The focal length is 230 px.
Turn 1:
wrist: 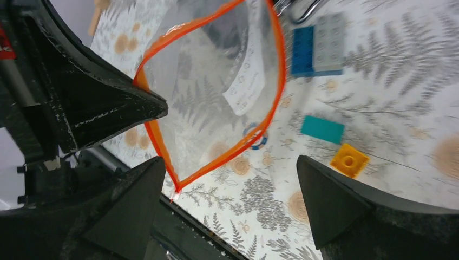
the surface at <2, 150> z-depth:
600 mm
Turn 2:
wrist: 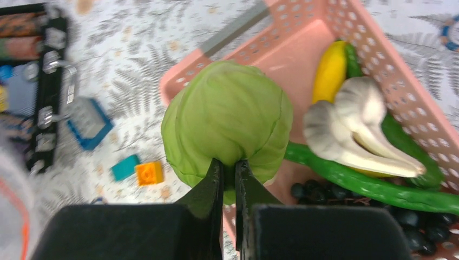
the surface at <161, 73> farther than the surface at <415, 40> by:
105 mm
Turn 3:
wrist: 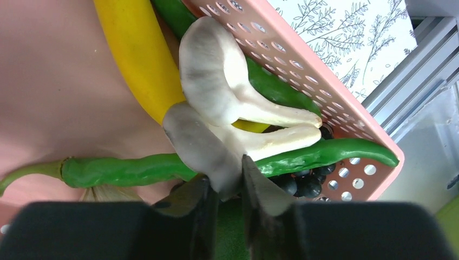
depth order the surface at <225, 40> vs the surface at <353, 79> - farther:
The surface at <353, 79>
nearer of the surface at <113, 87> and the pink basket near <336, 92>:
The pink basket near <336, 92>
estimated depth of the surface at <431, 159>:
351 mm
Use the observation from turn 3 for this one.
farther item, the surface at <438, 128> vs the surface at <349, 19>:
The surface at <438, 128>
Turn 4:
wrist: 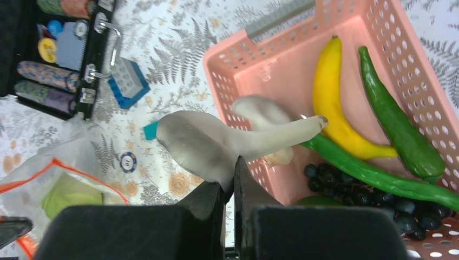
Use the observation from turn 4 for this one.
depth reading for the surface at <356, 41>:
303 mm
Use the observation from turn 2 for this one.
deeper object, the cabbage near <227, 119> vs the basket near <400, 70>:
The basket
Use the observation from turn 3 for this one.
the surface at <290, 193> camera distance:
194 mm
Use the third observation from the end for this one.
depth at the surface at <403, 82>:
197 mm
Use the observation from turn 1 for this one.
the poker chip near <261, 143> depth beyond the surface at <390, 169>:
76 mm
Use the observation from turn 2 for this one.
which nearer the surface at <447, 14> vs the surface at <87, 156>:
The surface at <447, 14>
